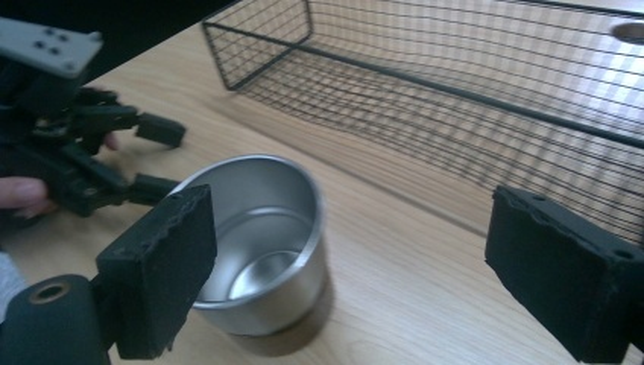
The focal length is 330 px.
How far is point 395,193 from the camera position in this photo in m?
0.243

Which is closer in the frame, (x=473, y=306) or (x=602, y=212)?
(x=473, y=306)

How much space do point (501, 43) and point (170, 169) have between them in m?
0.370

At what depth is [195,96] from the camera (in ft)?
1.242

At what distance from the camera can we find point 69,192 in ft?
0.675

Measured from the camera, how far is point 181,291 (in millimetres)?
74

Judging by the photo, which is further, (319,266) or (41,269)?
(41,269)

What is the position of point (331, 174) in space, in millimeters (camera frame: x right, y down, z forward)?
(9, -7, 266)

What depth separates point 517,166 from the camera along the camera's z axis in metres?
0.244

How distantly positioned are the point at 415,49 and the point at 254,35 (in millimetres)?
198

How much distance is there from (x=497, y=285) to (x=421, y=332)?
0.054m

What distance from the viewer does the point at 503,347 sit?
0.169 metres

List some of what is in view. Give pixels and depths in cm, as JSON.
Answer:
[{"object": "cup", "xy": [258, 234], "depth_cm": 20.6}]

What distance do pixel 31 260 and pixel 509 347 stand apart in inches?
12.91

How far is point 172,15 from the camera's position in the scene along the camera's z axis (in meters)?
1.127

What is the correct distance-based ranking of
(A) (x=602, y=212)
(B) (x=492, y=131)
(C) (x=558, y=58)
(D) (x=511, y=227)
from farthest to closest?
(C) (x=558, y=58), (B) (x=492, y=131), (A) (x=602, y=212), (D) (x=511, y=227)

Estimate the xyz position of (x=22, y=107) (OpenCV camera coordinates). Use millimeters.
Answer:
(-180, -46, 197)

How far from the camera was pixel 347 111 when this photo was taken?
317 mm
